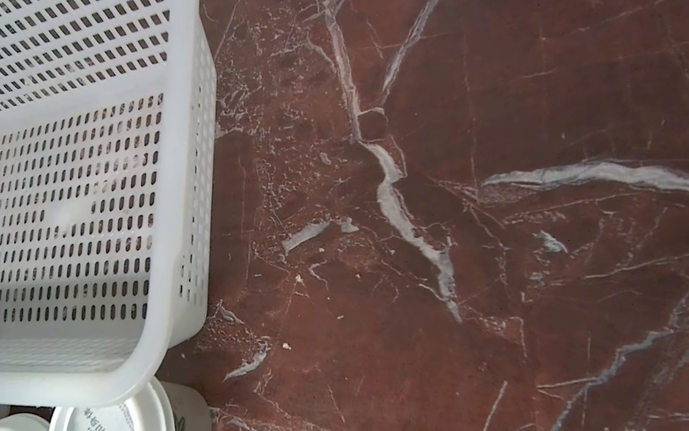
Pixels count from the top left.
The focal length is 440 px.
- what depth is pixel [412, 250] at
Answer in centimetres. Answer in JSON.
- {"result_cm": 27.3}
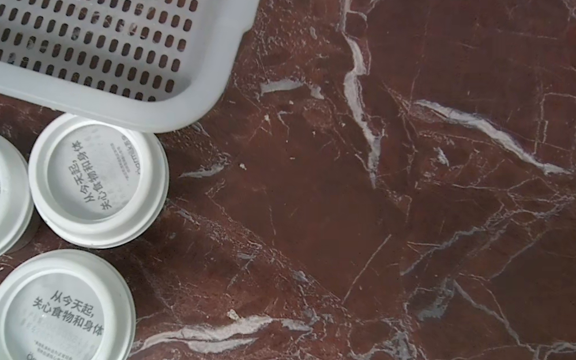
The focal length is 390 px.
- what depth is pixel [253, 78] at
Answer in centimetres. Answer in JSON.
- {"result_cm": 30.9}
